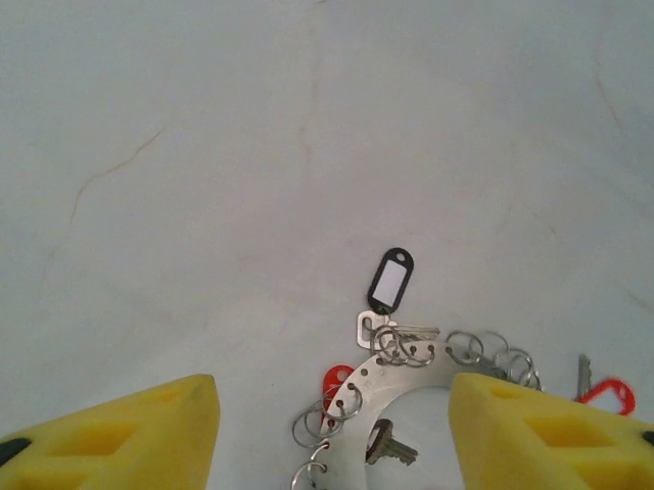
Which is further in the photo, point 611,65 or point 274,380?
point 611,65

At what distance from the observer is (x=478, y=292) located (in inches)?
10.49

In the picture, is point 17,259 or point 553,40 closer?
point 17,259

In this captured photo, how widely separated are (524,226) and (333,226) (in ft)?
0.455

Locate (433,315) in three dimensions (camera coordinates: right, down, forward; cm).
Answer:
(6.8, 4.6, 25.8)

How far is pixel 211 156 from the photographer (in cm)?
28.6

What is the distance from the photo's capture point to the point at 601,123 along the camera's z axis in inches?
13.11

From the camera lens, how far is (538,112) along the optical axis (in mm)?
330

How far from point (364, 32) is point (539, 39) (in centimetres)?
16.3

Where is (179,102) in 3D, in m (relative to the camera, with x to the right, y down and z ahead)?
(-0.112, -0.107, 0.301)

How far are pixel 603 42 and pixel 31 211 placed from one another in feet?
1.617

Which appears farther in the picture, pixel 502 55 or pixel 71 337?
pixel 502 55

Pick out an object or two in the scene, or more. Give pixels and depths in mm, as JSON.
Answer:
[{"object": "silver metal key", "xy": [391, 445], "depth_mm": 222}, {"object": "black tag", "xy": [391, 281], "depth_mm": 262}]

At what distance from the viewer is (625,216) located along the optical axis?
300mm

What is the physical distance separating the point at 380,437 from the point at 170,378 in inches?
4.89

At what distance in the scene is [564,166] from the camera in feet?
1.024

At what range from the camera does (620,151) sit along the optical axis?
0.323 metres

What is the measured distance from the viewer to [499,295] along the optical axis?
26.7 centimetres
